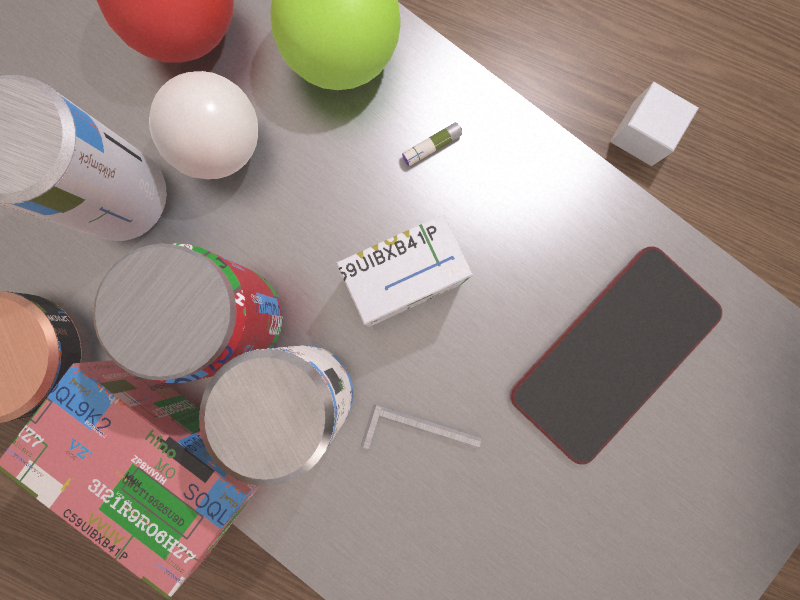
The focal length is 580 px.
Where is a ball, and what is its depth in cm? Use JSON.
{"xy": [203, 125], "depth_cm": 34.5}
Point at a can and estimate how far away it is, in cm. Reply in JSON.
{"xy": [73, 166], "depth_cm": 29.2}
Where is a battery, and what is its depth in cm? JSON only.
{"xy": [432, 143], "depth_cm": 39.9}
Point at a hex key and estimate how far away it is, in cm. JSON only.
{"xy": [413, 424], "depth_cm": 39.0}
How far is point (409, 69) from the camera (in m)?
0.413
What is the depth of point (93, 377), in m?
0.328
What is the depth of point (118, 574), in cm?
39.3
